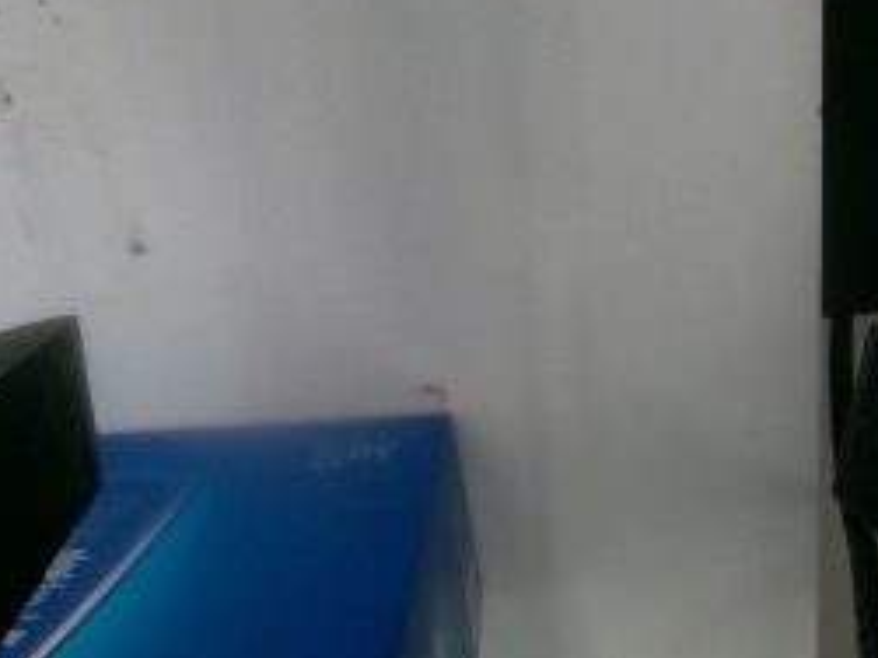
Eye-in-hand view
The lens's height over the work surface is 10.7in.
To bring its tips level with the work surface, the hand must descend 6.7in.
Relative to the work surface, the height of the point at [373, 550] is 3.3in.
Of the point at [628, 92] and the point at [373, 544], the point at [373, 544] is higher.
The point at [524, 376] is 0.0in above the work surface.
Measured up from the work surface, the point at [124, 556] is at 3.4in.
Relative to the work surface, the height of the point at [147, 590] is 4.1in.
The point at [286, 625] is 4.6in above the work surface.
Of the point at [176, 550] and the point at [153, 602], the point at [176, 550] is lower.
